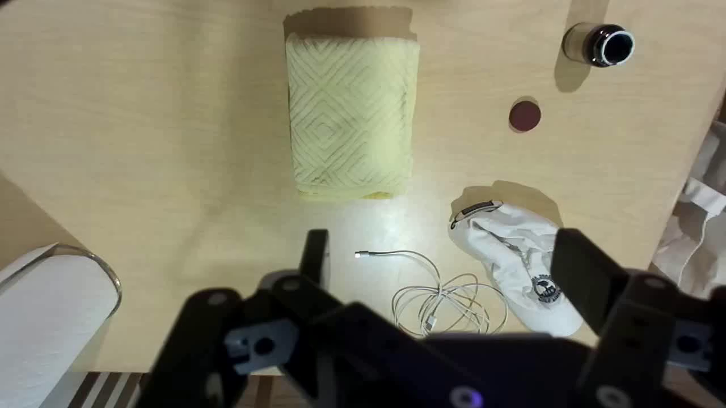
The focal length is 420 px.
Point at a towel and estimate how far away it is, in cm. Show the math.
Pixel: (351, 74)
Opposite edges: (346, 199), (352, 38)
Apparent size = sqrt((352 - 346)^2 + (199 - 38)^2) = 161 px
True size ≈ 21.4 cm
Depth = focal length * true size / apparent size = 420 * 21.4 / 161 = 55.8 cm
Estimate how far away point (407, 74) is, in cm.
51.9
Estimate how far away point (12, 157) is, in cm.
57.3
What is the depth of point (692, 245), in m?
0.625
